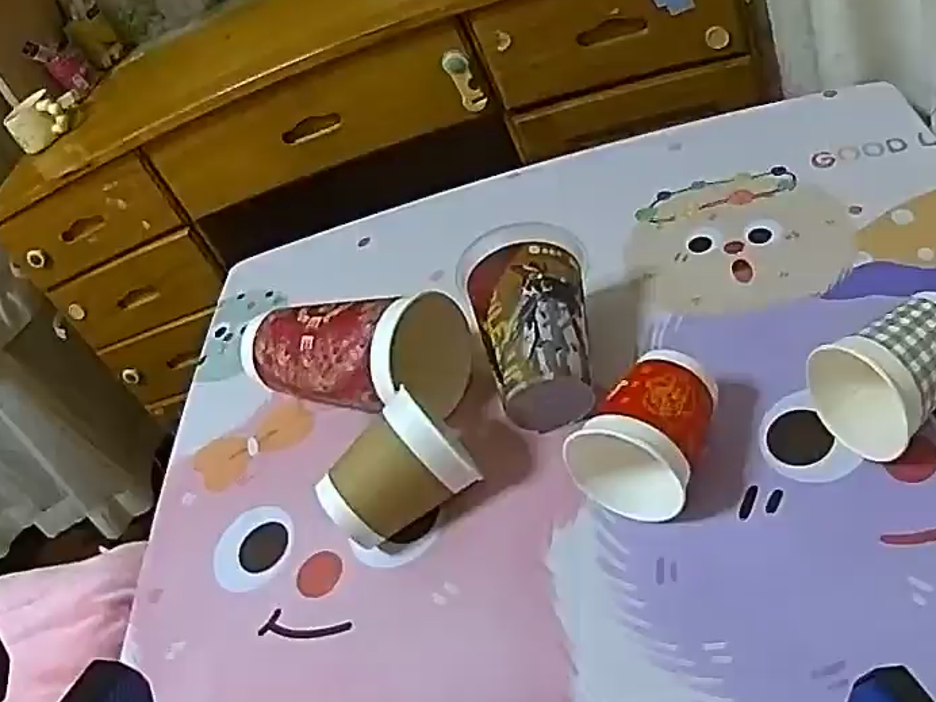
Q: Tell me which way the red paper cup at pixel x=633, y=459 should move sideways to be centred in the frame.
[A] left
[B] right
A: A
Q: With the red paper cup at pixel x=633, y=459 as the goal, is the required motion of the brown cup at pixel x=407, y=464 to the left or to the right in the image?
[A] left
[B] right
A: B
Q: So the gripper opens to 2.7 centimeters. Is the red paper cup at pixel x=633, y=459 narrow enough for it?
[A] Yes
[B] No
A: B
Q: Do you think the brown cup at pixel x=407, y=464 is narrow enough for the gripper fingers if they open to 10 centimeters?
[A] Yes
[B] No
A: A
